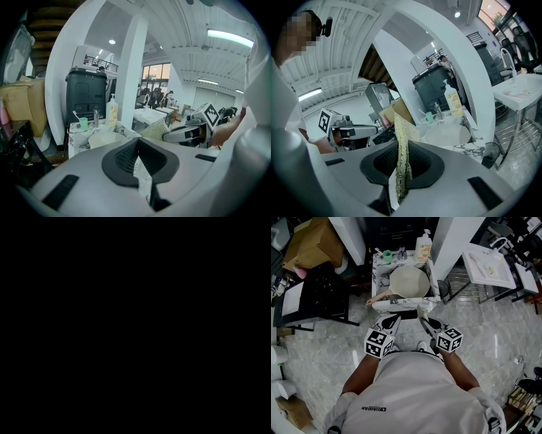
[request] What's the depth to the sink near (103, 138)? (in centimeters) Leave out the unit.
[reply] 51.8
[request] Estimate the distance that separates the scrubber near (154, 129) and the sink near (103, 138). (in centimeters) Leave out the unit.
[reply] 52.7
[request] Which is closer to the camera if you compare the spot at pixel (174, 70) and the scrubber near (154, 129)?
[reply] scrubber near (154, 129)
[request] How far off is the spot at pixel (120, 135) from whoever took this picture? (in centimeters) Leave out the unit.
[reply] 57.8
